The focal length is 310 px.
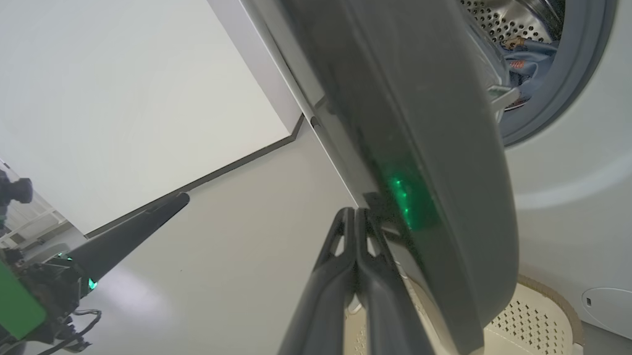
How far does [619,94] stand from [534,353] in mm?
356

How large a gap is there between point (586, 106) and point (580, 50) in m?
0.048

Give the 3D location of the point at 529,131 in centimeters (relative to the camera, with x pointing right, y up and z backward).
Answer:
(20.6, 4.5, -27.0)

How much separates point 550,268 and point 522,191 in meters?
0.115

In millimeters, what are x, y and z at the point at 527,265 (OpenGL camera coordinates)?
(273, -115, -365)

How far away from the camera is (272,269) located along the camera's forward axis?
82.5cm

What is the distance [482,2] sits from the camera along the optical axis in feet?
1.599

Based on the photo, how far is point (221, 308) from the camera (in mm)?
802

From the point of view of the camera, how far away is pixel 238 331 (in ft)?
2.334

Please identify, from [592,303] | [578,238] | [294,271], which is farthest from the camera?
[294,271]

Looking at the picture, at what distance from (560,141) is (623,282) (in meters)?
0.172

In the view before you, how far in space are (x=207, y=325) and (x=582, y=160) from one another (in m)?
0.828

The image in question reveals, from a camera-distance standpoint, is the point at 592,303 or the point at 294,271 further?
the point at 294,271

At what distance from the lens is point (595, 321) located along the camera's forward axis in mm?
342

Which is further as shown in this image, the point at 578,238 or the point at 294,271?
the point at 294,271

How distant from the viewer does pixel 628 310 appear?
0.292 m

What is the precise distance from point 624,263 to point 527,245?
3.66 inches

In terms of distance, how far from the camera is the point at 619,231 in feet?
0.801

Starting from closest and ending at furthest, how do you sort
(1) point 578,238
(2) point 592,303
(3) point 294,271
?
(1) point 578,238
(2) point 592,303
(3) point 294,271

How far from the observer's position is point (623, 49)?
17.7 cm

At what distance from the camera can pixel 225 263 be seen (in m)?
0.953

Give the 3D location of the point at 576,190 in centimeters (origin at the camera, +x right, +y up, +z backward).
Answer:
(24.1, -1.3, -25.3)
